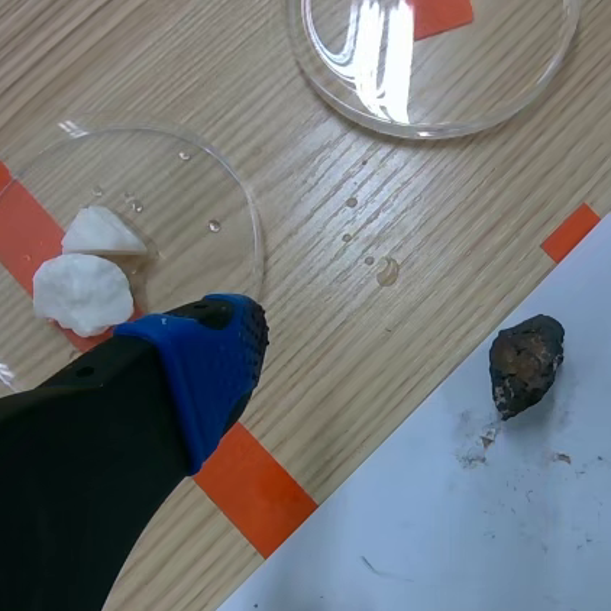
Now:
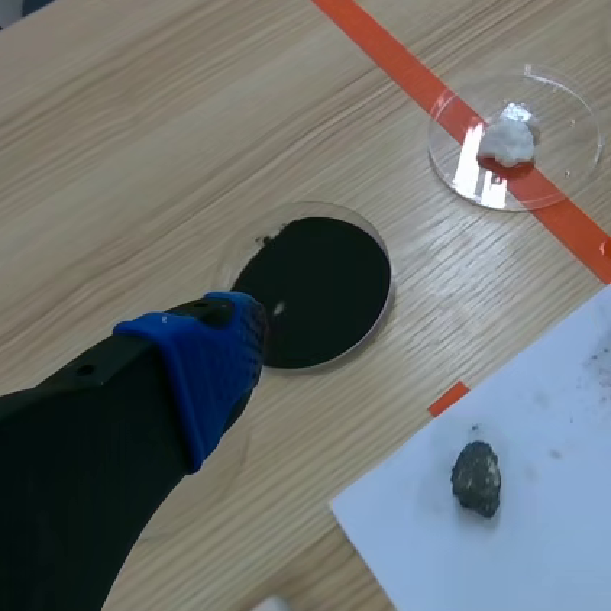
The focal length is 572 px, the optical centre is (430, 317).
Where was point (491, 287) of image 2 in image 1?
hidden
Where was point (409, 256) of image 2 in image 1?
out of view
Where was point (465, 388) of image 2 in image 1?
out of view
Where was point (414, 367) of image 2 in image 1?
out of view
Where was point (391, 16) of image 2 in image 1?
out of view
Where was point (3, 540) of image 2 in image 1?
on the gripper
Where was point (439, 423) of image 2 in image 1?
out of view
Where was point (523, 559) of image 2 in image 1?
out of view
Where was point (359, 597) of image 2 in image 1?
out of view
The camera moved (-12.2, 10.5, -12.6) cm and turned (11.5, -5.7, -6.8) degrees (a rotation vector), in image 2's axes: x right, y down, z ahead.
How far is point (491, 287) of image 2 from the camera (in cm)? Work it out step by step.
In image 1: hidden, so can't triangulate
Depth by eye ≈ 27.3 cm
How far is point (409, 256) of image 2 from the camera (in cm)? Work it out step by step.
In image 1: out of view, so can't triangulate
Depth by eye ≈ 28.3 cm
